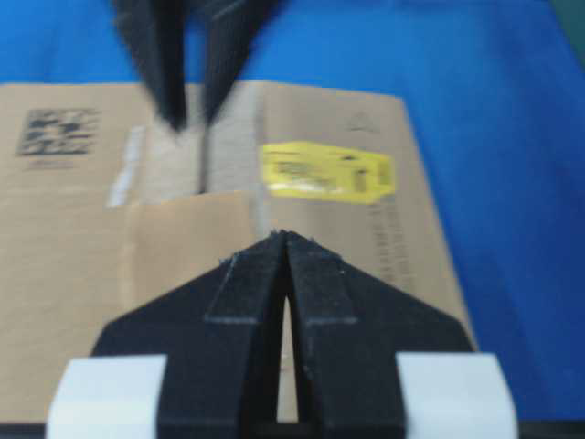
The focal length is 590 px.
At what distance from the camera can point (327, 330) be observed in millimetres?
93

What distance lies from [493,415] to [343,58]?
47.7 centimetres

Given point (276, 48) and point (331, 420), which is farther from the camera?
point (276, 48)

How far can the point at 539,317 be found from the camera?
37.0 centimetres

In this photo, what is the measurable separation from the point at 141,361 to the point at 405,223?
19.5 centimetres

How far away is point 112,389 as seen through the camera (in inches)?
3.07

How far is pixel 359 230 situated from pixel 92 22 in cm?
37.8

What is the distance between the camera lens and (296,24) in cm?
55.0

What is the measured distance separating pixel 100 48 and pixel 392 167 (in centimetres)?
32.1

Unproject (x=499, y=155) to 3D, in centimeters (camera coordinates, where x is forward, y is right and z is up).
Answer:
(46.0, 16.3, 5.6)

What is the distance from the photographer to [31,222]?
23.9 centimetres

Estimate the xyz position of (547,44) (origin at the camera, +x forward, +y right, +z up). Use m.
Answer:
(0.567, 0.247, 0.175)

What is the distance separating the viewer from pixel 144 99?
0.290 m

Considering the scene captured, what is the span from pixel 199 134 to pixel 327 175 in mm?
63

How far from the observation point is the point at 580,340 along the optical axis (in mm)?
362

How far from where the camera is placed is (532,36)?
57.4cm

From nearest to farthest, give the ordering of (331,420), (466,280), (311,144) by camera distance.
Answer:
(331,420), (311,144), (466,280)

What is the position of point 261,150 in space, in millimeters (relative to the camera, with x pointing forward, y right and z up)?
(276, -12, 36)

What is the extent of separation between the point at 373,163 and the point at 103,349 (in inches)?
8.40

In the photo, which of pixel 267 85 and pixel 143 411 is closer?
pixel 143 411

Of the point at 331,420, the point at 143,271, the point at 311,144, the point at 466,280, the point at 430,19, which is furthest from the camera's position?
the point at 430,19

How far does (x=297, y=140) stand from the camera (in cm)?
28.3

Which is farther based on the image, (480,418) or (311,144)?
(311,144)
